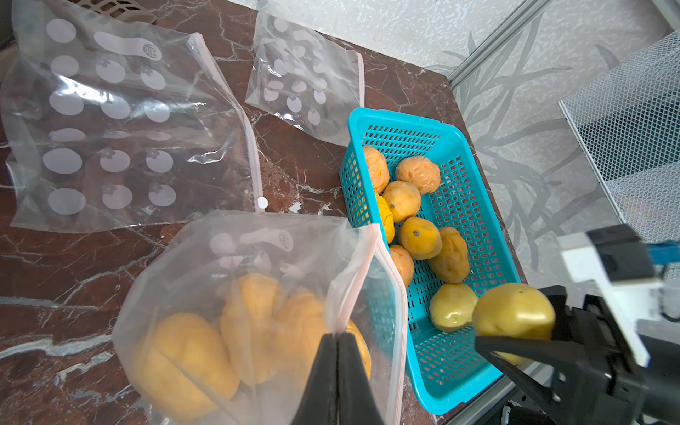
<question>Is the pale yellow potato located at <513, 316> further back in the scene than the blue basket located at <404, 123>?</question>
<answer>No</answer>
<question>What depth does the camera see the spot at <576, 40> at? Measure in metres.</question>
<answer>Maybe 0.539 metres.</answer>
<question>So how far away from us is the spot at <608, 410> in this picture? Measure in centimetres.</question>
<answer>Depth: 17.6 centimetres.</answer>
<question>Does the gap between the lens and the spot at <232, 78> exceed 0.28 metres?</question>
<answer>Yes</answer>
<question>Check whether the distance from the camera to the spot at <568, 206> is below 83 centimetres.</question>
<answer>Yes</answer>
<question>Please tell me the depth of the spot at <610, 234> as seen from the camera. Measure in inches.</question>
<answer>7.0 inches from the camera.</answer>
